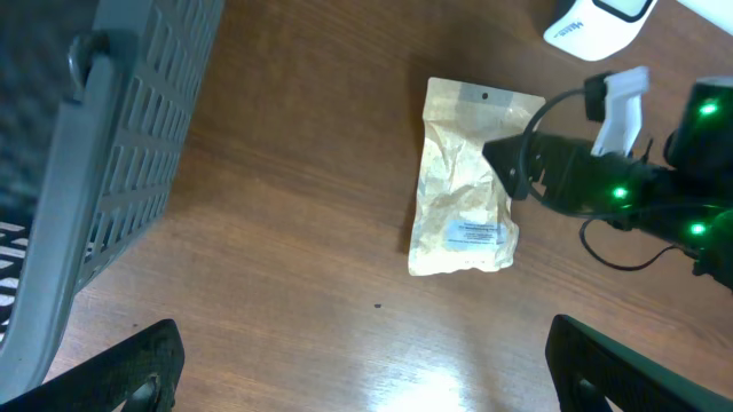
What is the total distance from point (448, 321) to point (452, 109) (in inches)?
10.41

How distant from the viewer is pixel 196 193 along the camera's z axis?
1.314ft

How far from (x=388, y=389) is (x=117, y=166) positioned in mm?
404

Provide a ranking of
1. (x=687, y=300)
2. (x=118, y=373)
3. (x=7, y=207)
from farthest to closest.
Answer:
(x=687, y=300) → (x=7, y=207) → (x=118, y=373)

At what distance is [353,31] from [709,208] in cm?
36.4

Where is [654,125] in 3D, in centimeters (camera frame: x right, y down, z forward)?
(39.7, -11.4, 51.0)

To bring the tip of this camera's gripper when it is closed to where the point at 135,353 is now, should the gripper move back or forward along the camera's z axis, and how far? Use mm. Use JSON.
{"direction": "back", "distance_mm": 19}

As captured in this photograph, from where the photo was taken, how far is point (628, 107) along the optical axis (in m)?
0.320

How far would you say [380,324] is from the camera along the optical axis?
0.456 metres

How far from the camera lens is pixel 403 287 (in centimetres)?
45.7

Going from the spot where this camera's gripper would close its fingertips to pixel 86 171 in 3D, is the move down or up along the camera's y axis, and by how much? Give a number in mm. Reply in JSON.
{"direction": "up", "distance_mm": 48}

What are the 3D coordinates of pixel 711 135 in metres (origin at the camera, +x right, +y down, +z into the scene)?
(0.232, -0.048, 0.249)

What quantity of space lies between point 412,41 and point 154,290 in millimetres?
403

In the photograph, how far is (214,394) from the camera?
1.391 ft

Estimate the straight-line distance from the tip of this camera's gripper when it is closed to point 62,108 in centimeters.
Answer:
14.7

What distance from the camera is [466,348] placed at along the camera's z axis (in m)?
0.482

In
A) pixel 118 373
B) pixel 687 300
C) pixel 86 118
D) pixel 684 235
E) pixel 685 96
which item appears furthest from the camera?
pixel 687 300

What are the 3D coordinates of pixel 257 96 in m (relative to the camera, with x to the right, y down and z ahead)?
(-0.122, -0.120, 0.404)

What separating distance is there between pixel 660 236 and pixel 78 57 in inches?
15.24

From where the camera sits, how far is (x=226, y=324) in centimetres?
41.9

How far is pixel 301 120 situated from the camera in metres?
0.416

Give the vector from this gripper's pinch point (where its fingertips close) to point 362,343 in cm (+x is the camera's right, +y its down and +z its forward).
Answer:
(-0.7, 13.3, 35.8)

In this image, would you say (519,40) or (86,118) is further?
(519,40)

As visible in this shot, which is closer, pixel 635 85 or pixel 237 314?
pixel 635 85

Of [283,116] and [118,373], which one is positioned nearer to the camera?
[118,373]

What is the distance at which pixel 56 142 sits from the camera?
14.5 cm

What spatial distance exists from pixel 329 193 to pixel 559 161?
0.239m
